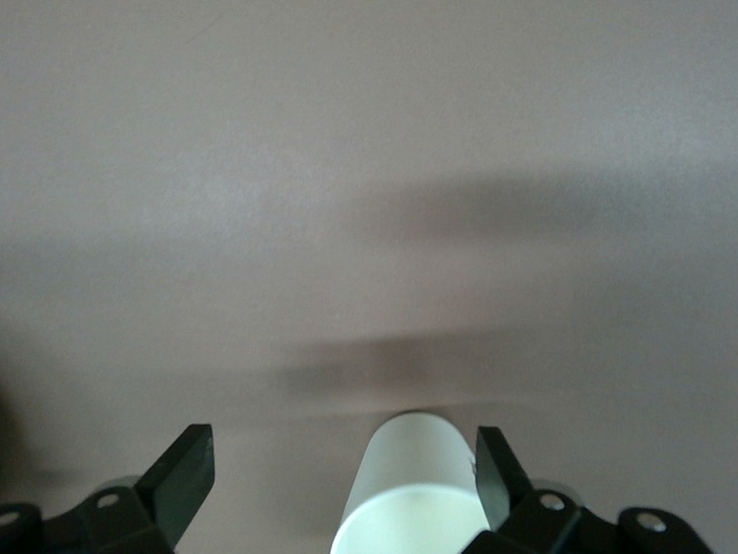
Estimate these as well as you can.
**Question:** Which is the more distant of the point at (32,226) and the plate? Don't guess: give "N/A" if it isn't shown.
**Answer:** N/A

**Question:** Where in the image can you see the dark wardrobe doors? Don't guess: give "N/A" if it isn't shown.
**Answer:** N/A

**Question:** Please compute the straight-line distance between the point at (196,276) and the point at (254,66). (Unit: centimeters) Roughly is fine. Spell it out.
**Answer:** Eleven centimetres.

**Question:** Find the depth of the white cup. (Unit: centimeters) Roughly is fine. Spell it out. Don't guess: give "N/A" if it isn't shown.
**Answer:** Seventeen centimetres.

